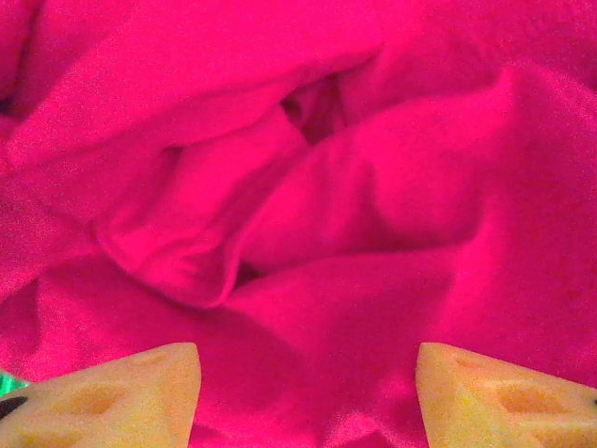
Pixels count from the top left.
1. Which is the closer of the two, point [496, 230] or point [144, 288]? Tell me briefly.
Point [496, 230], it seems.
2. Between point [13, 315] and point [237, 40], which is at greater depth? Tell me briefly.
It's point [13, 315].
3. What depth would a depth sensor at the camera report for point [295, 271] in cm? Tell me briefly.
It's 11.5 cm away.
